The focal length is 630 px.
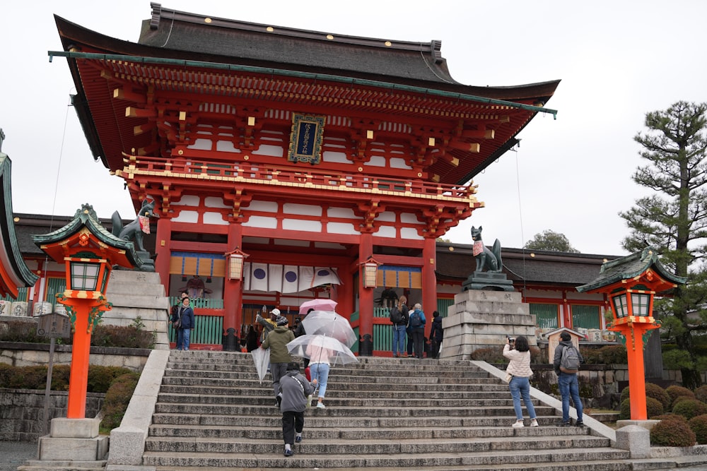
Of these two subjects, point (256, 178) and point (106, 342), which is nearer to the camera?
point (106, 342)

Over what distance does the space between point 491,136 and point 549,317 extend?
26.3 ft

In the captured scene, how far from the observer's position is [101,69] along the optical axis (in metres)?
17.4

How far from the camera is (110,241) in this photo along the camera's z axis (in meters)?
9.59

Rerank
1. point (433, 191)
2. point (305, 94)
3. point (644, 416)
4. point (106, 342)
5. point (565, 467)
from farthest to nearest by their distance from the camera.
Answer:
1. point (433, 191)
2. point (305, 94)
3. point (106, 342)
4. point (644, 416)
5. point (565, 467)

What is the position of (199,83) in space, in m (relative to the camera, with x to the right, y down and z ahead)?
(-4.37, -4.30, 17.83)

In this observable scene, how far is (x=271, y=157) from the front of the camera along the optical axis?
65.9 feet

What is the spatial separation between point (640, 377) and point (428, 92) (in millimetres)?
10152

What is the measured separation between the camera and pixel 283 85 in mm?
18156

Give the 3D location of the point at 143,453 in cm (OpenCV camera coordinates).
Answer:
(-293, 304, 877)

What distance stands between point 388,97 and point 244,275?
721 cm

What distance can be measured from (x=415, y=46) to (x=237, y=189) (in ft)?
35.5

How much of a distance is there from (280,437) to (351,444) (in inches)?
46.6

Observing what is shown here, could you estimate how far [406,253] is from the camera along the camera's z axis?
21344 millimetres

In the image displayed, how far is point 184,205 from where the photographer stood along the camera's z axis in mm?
18719

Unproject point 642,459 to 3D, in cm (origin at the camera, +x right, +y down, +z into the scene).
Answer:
(469, 364, 1022)

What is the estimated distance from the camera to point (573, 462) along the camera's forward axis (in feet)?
32.5

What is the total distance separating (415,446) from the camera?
9750 mm

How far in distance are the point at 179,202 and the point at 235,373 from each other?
7512 millimetres

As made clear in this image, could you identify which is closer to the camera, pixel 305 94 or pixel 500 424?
pixel 500 424

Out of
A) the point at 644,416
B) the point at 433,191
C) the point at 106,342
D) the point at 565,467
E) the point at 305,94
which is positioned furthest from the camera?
the point at 433,191

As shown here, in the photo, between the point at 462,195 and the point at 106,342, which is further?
the point at 462,195

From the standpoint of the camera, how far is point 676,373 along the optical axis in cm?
2056
